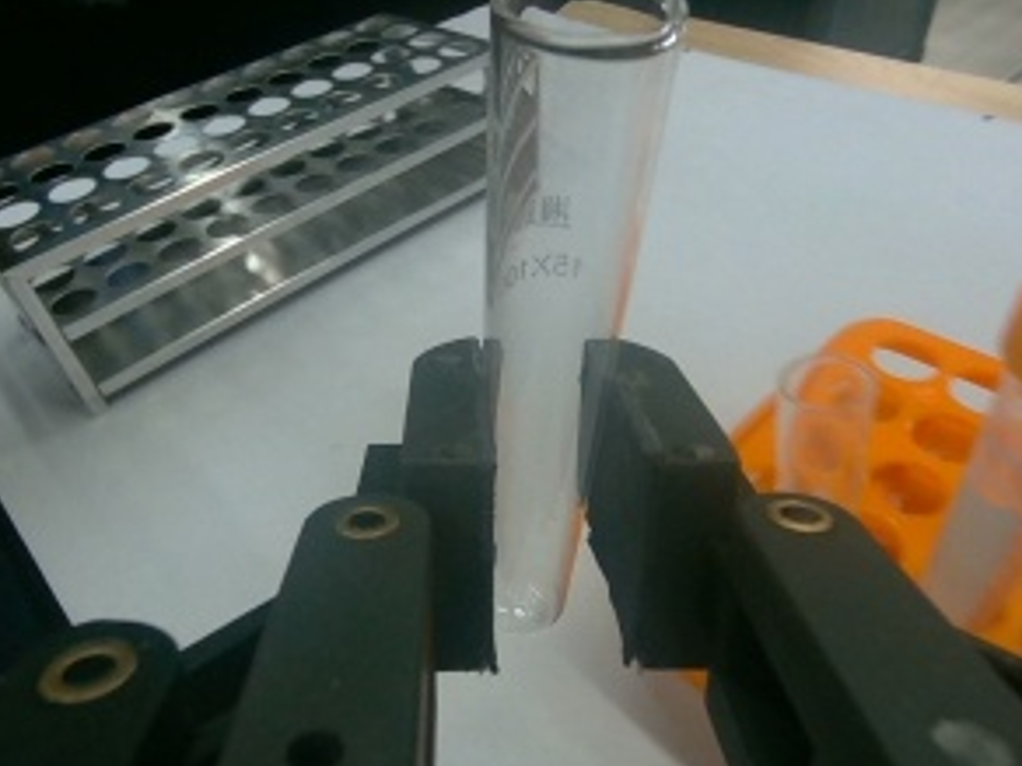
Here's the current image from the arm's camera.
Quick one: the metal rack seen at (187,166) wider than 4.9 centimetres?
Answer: Yes.
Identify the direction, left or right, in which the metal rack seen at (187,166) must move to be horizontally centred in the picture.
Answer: Right.
